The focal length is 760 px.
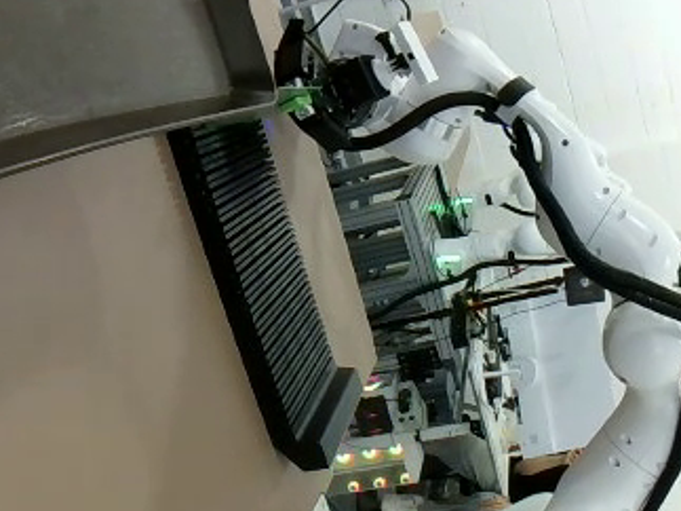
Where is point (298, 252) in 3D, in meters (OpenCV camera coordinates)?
(-0.046, -0.004, 0.843)

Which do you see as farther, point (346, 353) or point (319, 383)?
point (346, 353)

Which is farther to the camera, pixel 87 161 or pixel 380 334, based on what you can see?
pixel 380 334

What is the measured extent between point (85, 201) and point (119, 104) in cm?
7.2

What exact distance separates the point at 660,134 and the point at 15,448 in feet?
14.124

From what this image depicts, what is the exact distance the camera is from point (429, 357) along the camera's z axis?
2755 mm

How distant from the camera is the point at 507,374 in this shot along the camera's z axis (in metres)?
2.870

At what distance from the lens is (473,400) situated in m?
2.718

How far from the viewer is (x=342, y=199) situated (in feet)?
9.642

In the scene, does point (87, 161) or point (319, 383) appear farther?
point (319, 383)

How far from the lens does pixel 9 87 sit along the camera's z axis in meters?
0.383

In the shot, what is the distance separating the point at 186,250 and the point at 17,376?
0.252 meters

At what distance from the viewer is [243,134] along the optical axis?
0.760 meters

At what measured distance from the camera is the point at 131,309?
54.0 centimetres

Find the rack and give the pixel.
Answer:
[260,281]

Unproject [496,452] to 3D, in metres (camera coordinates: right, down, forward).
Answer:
(0.574, 0.714, 2.693)

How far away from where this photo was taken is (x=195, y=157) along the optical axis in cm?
66.1

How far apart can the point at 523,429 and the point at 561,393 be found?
0.207 metres
